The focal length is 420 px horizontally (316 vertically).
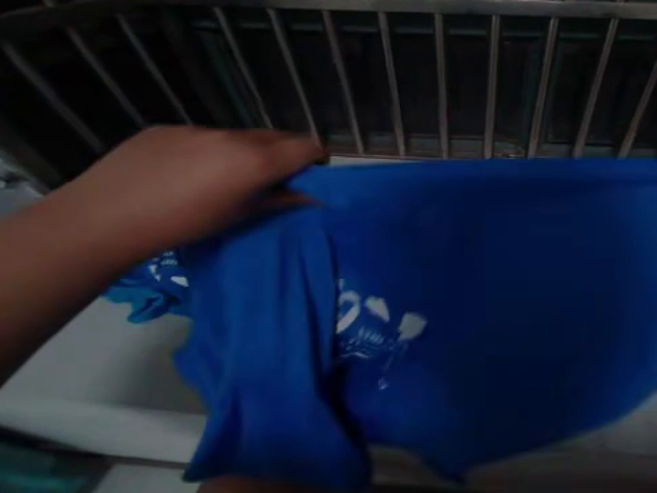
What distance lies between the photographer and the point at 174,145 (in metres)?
0.265

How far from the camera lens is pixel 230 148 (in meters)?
0.265

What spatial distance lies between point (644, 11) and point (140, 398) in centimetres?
121.1

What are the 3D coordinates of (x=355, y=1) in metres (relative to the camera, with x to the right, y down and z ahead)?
(0.030, -0.535, 0.647)

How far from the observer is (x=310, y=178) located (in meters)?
0.306

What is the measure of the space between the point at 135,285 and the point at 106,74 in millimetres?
440

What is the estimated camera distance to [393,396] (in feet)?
1.546

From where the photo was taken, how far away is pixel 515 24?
0.610m

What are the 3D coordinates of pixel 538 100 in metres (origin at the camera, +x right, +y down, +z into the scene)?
(0.402, -0.383, 0.720)

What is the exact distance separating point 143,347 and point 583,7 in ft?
3.231

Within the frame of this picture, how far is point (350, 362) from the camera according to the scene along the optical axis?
1.614 ft

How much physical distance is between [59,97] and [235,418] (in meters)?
0.632

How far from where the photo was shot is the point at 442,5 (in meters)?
0.598

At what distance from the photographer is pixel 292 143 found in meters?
0.274

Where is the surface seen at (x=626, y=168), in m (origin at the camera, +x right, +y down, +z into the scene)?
(0.209, -0.070, 0.249)

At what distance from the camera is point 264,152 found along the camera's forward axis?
0.268 metres
